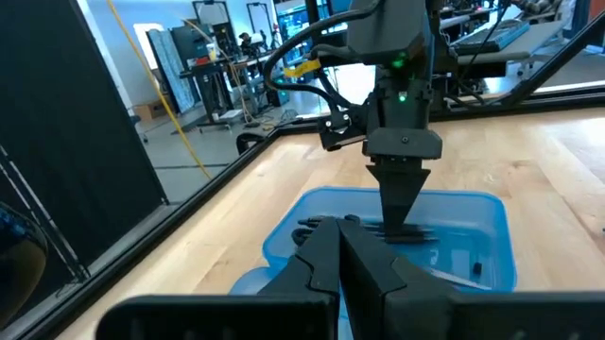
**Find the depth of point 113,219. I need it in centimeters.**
211.2 centimeters.

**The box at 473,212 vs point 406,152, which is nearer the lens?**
Point 406,152.

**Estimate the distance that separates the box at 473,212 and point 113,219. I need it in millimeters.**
2359 millimeters.

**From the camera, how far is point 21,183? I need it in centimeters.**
161.6 centimeters.

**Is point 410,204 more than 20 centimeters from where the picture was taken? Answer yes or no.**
Yes.

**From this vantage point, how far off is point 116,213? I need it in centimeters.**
213.8 centimeters.

